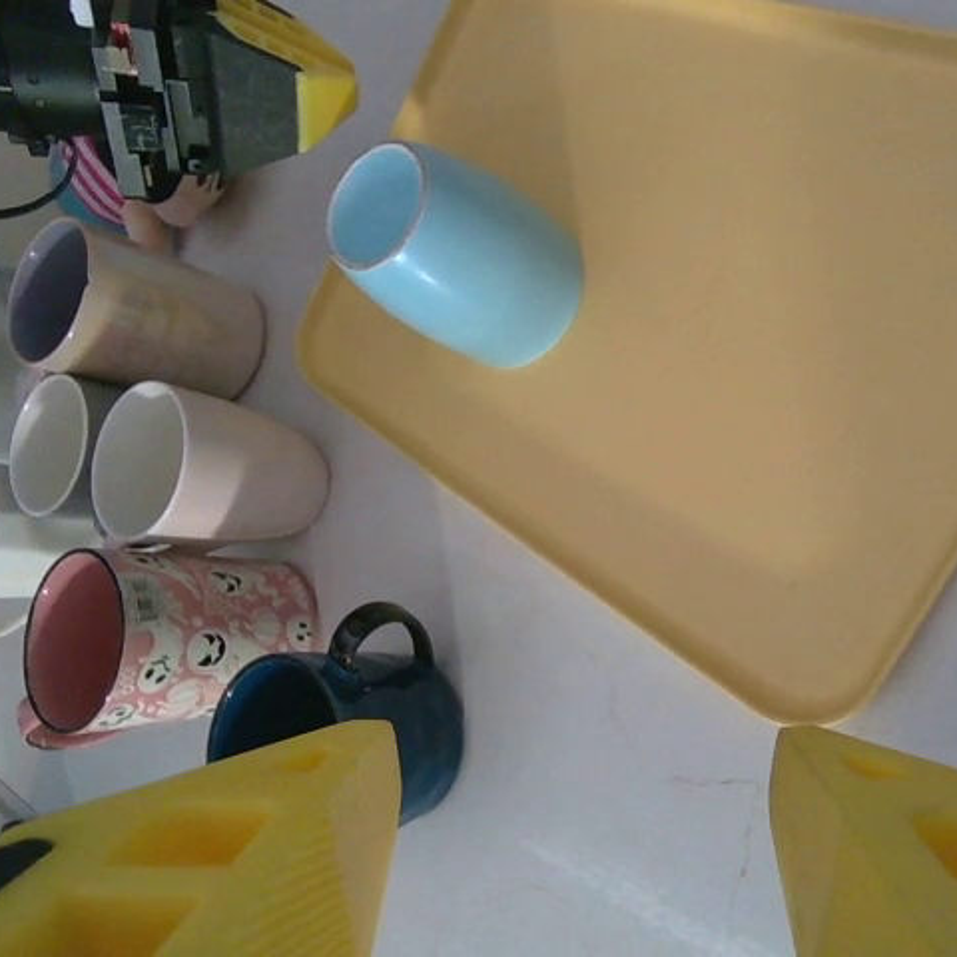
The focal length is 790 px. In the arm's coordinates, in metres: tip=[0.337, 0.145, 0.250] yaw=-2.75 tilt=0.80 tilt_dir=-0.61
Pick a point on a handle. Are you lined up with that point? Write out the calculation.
Handle: at (371, 617)
Where the gripper would land if lowered straight down: (881, 669)
Offset right in the image ≈ -0.197 m
Offset up in the image ≈ 0.019 m
Image right, in the arm's axes = (cos(yaw), sin(yaw)) = (cos(-2.75), sin(-2.75)) = (-0.924, -0.382)
Image up, in the arm's axes = (-sin(yaw), cos(yaw)) = (0.382, -0.924)
Move = offset right * image right + offset up * image up = -0.197 * (-0.924, -0.382) + 0.019 * (0.382, -0.924) = (0.189, 0.058) m
Target = tip + move = (0.337, 0.145) + (0.189, 0.058) = (0.526, 0.203) m
Distance to move = sqrt(0.189^2 + 0.058^2) = 0.198 m
Lined up (within 0.02 m)? 0.198 >= 0.02, so no
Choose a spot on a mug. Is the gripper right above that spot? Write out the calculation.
Mug: at (439, 240)
Where the gripper would land if lowered straight down: (881, 669)
Offset right in the image ≈ -0.145 m
Offset up in the image ≈ 0.168 m
Image right, in the arm's axes = (cos(yaw), sin(yaw)) = (cos(-2.75), sin(-2.75)) = (-0.924, -0.382)
Image up, in the arm's axes = (-sin(yaw), cos(yaw)) = (0.382, -0.924)
Move = offset right * image right + offset up * image up = -0.145 * (-0.924, -0.382) + 0.168 * (0.382, -0.924) = (0.198, -0.100) m
Target = tip + move = (0.337, 0.145) + (0.198, -0.100) = (0.535, 0.045) m
Distance to move = sqrt(0.198^2 + (-0.100)^2) = 0.222 m
Lined up (within 0.02 m)? 0.222 >= 0.02, so no
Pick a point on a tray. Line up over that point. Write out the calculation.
Tray: at (864, 234)
Where the gripper would land if lowered straight down: (881, 669)
Offset right in the image ≈ 0.004 m
Offset up in the image ≈ 0.172 m
Image right, in the arm's axes = (cos(yaw), sin(yaw)) = (cos(-2.75), sin(-2.75)) = (-0.924, -0.382)
Image up, in the arm's axes = (-sin(yaw), cos(yaw)) = (0.382, -0.924)
Move = offset right * image right + offset up * image up = 0.004 * (-0.924, -0.382) + 0.172 * (0.382, -0.924) = (0.062, -0.160) m
Target = tip + move = (0.337, 0.145) + (0.062, -0.160) = (0.399, -0.015) m
Distance to move = sqrt(0.062^2 + (-0.160)^2) = 0.172 m
Lined up to begin with (within 0.02 m)? 0.172 >= 0.02, so no
